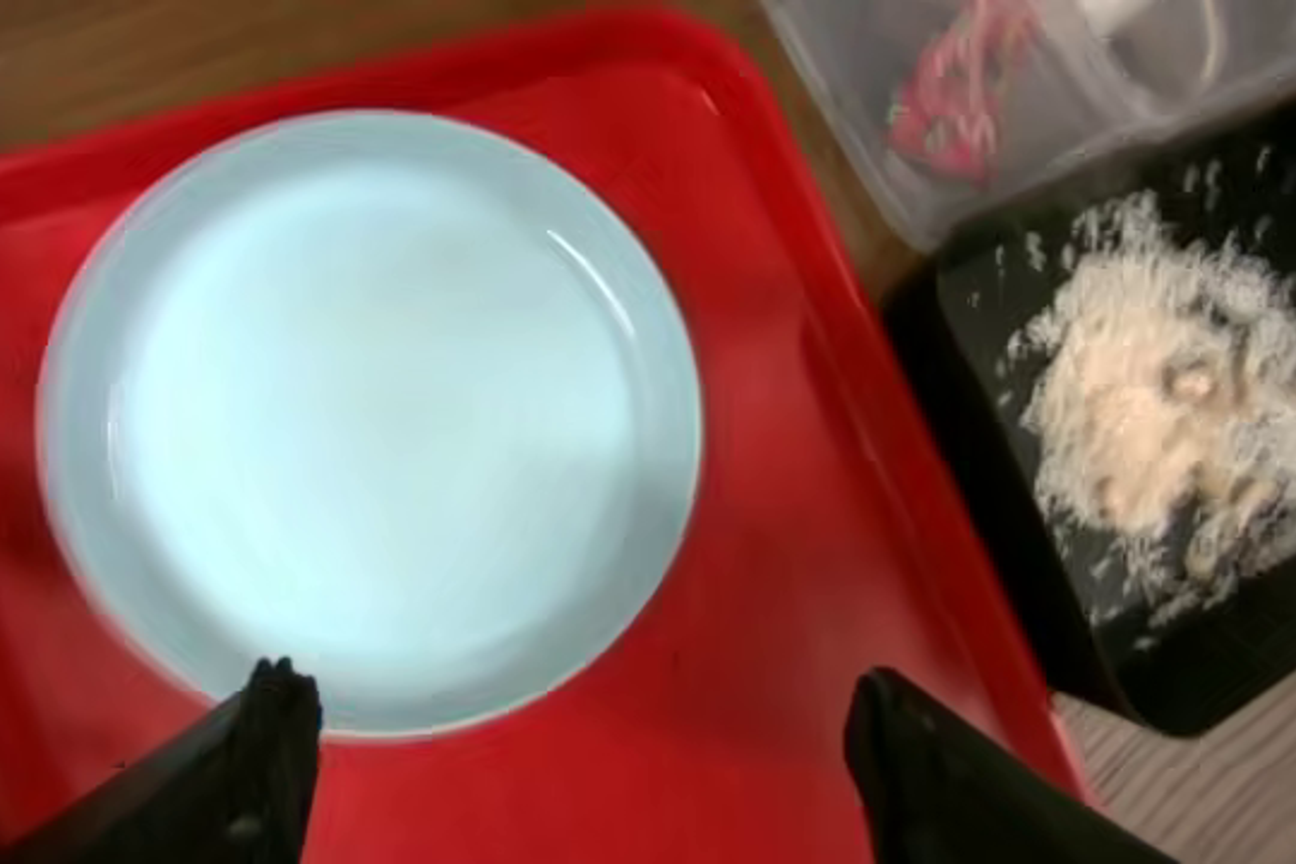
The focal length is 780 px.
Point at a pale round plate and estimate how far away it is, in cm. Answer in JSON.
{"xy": [370, 421], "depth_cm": 23.8}
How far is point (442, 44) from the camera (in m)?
0.272
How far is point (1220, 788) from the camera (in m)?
0.297
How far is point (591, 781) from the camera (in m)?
0.240
